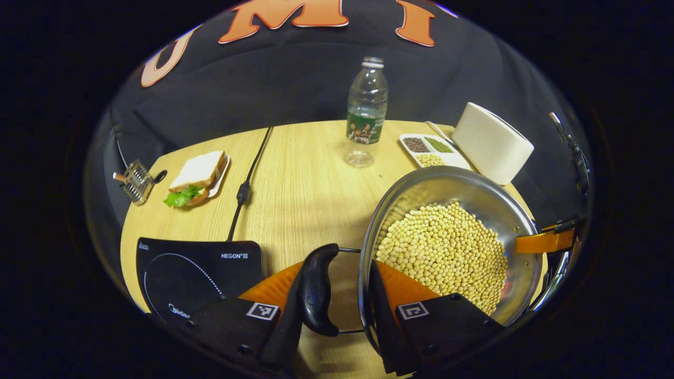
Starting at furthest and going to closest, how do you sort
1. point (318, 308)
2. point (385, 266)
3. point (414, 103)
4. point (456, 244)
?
point (414, 103), point (456, 244), point (385, 266), point (318, 308)

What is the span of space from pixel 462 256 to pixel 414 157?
0.234 metres

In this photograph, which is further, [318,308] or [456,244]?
[456,244]

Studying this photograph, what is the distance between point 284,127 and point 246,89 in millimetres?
180

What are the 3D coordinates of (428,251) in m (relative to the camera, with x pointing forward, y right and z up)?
(0.163, 0.108, -0.081)

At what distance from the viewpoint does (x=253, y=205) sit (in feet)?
0.773

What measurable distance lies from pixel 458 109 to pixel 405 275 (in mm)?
676

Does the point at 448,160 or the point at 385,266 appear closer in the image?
the point at 385,266

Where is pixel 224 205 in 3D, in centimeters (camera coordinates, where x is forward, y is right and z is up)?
(22.9, -18.6, -2.7)

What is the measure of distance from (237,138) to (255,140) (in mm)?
69

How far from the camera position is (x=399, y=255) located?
16.1 centimetres

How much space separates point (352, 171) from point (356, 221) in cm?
11.2

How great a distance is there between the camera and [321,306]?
8.2cm

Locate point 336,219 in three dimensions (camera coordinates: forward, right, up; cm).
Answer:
(22.8, 0.0, -4.5)

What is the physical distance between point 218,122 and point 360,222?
1.658 ft

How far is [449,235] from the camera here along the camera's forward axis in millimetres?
177

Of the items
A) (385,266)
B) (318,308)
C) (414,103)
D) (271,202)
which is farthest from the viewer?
(414,103)

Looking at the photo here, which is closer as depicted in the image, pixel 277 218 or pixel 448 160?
pixel 277 218

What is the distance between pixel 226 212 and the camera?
0.720 ft

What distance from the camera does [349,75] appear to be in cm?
34.0

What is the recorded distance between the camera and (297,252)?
0.191 m

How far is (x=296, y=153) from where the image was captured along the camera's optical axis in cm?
32.9

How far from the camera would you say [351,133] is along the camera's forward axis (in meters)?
0.258
